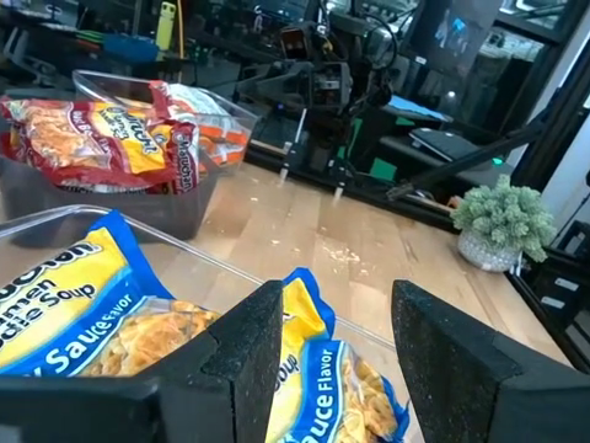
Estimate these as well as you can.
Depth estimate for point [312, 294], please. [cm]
21.9

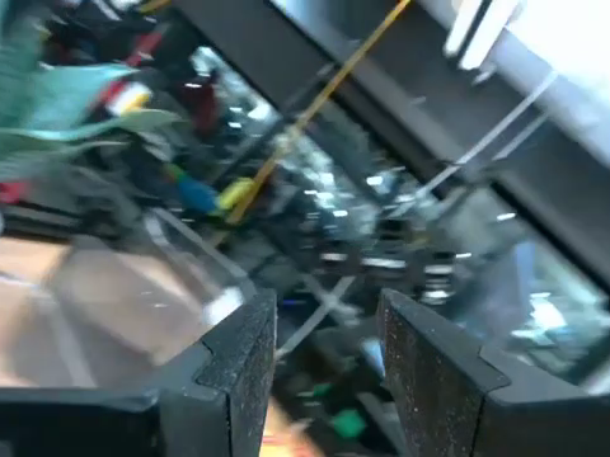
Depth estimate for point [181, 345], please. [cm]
52.3

